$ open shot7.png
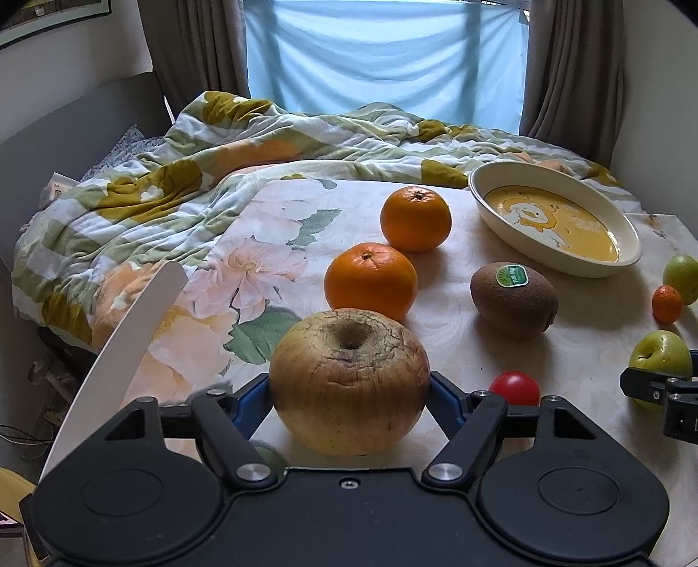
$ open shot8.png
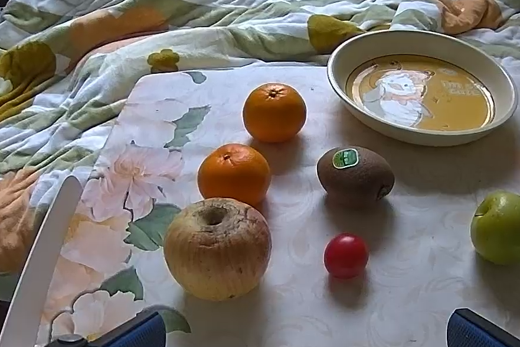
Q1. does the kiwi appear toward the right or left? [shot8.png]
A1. right

